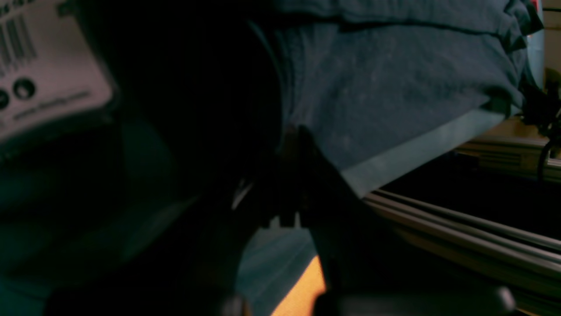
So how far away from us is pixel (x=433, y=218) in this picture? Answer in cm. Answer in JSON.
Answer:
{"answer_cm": 30.4}
